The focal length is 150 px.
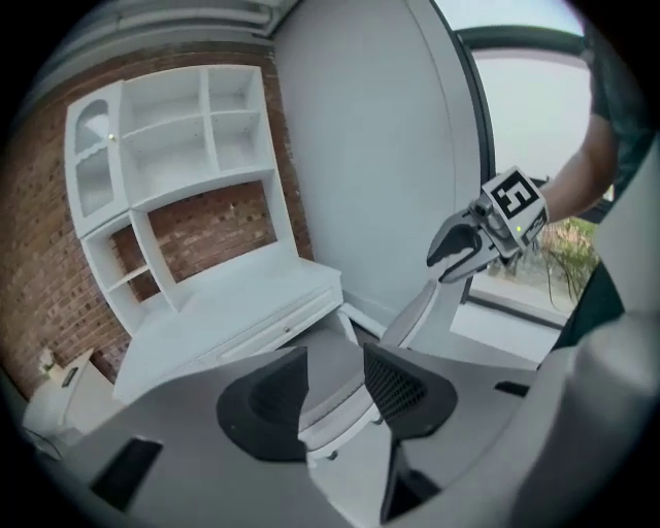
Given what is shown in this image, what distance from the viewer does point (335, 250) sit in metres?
1.122

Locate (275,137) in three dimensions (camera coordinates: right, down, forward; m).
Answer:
(-0.400, -0.923, 0.900)

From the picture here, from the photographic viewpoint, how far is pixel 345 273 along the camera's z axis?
3.737 ft

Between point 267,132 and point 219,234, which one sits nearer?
point 267,132

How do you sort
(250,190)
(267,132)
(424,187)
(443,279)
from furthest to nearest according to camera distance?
(250,190), (267,132), (424,187), (443,279)

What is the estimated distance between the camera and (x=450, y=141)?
383mm

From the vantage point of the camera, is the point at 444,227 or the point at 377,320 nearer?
the point at 444,227

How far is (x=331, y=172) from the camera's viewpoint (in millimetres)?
849

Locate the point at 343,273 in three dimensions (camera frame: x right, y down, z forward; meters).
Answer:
(0.095, 0.066, 1.157)

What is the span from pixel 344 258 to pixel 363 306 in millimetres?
394

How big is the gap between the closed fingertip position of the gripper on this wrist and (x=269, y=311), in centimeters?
45.6

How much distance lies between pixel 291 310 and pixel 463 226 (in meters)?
0.544

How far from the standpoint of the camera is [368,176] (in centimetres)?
69.5

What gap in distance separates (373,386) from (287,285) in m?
0.592

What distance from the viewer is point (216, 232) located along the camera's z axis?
2.691 feet

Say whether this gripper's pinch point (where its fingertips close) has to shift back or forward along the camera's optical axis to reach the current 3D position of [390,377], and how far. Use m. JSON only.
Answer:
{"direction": "back", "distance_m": 0.046}

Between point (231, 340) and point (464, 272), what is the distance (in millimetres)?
594

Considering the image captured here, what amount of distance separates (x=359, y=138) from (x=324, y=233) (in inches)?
26.24

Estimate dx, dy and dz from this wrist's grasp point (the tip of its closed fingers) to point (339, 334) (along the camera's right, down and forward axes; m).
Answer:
(0.046, 0.385, 0.817)

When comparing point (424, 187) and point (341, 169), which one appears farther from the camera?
point (341, 169)

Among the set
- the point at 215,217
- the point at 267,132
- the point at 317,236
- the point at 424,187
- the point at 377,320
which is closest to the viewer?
the point at 424,187

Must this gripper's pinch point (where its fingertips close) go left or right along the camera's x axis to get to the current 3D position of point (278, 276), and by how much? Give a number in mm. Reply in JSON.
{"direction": "left", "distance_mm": 251}

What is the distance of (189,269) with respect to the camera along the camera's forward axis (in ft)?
2.443

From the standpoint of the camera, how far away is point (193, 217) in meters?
0.706

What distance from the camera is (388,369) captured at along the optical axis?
6.6 cm

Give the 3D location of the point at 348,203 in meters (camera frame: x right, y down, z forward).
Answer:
(0.098, -0.358, 0.863)

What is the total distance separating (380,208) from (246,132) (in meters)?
0.910
